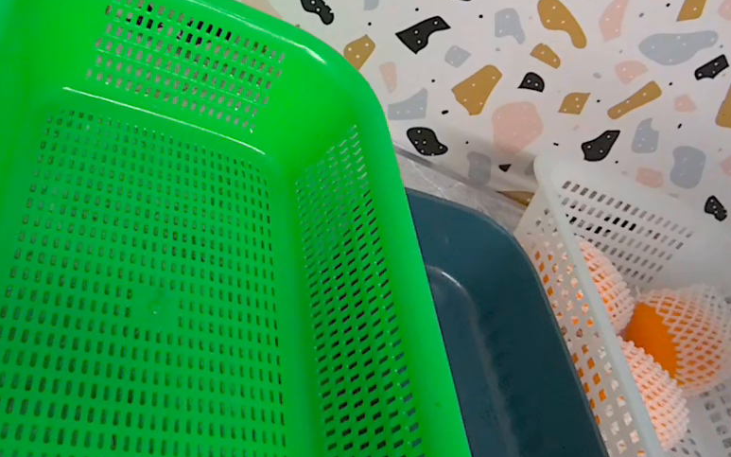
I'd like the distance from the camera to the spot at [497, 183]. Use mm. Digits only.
690
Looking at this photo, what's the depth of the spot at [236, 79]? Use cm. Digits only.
45.1
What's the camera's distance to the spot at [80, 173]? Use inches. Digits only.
15.3
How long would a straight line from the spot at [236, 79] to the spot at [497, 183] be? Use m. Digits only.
0.336
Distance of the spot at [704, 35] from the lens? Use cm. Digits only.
57.4
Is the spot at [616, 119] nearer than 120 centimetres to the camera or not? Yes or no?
yes
